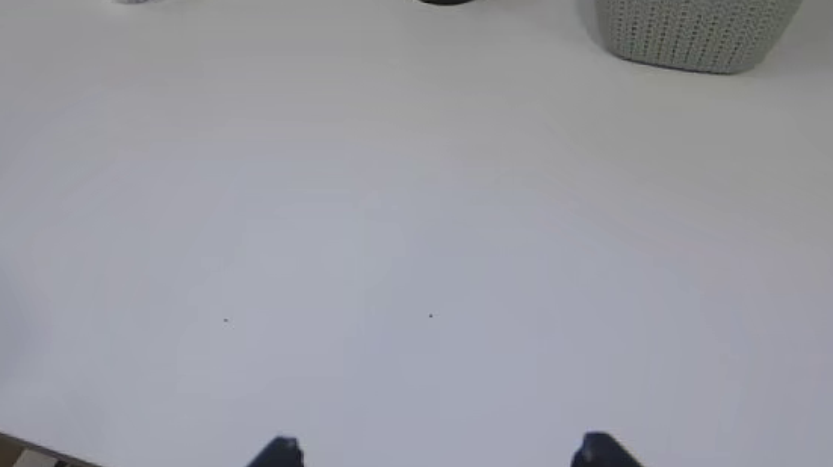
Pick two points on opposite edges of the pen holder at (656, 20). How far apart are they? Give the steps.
Physical span ≈ 13.0 cm
Opposite edges: (599, 20), (789, 20)
Span in the image = 789 - 599 = 190 px
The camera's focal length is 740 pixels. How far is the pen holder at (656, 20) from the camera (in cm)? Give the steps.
Distance from the camera = focal length * physical span / span in the image = 740 * 13.0 / 190 = 50.6 cm
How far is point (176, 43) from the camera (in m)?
0.60
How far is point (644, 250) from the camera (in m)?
0.47
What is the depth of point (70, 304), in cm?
45.9
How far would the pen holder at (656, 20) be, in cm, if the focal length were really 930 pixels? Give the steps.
Distance from the camera = focal length * physical span / span in the image = 930 * 13.0 / 190 = 63.6 cm
